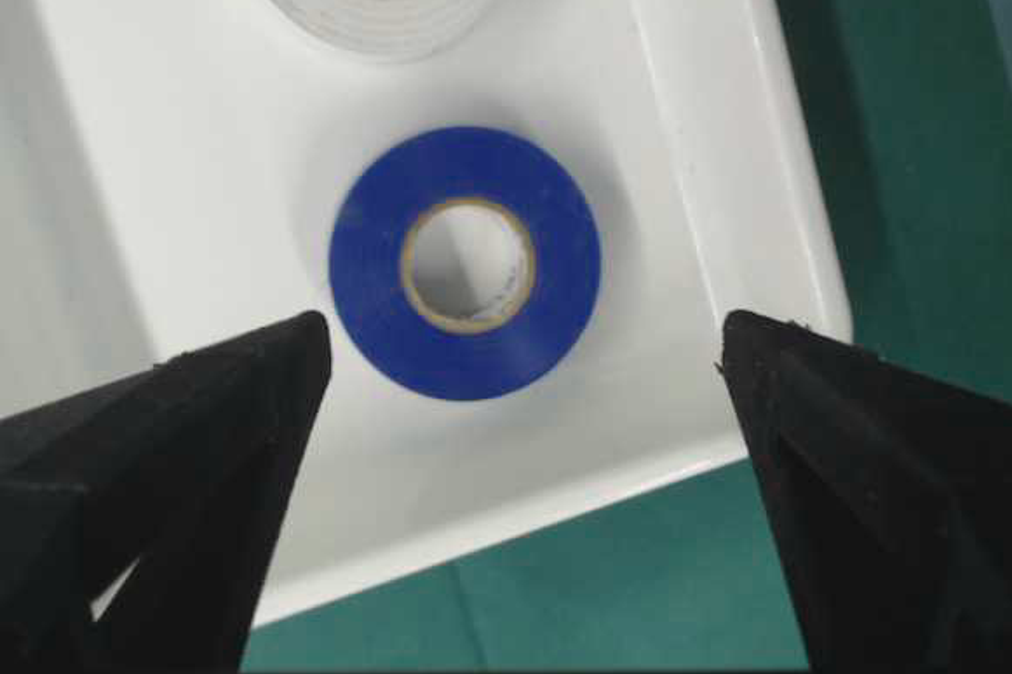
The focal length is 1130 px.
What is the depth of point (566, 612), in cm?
34.8
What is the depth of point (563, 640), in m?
0.349
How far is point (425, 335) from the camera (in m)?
0.309
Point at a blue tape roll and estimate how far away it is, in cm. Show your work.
Location: (446, 164)
Opposite edges: (465, 128), (465, 399)
Apparent span = 399 - 128 = 271 px
True span: about 7.4 cm
Distance = focal length * true span / apparent span = 1130 * 7.4 / 271 = 30.9 cm
